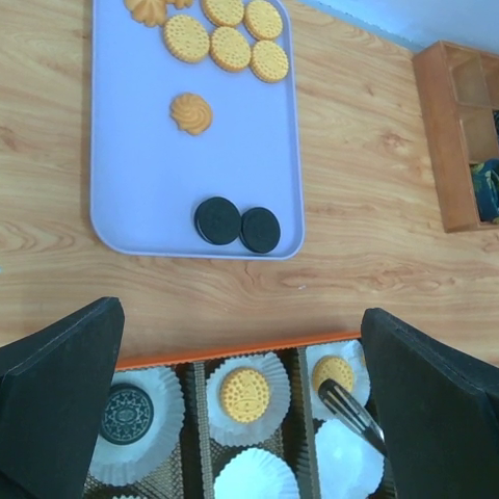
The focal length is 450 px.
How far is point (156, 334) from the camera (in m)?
0.39
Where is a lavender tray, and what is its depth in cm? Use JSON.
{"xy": [162, 168], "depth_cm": 41.8}
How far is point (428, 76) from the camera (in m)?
0.62
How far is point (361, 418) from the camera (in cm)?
45.6
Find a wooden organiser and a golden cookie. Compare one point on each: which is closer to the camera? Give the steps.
Wooden organiser: at (475, 82), depth ≈ 65.6 cm
Golden cookie: at (245, 395), depth ≈ 40.9 cm
Comparison: 40.9 < 65.6
Closer: golden cookie
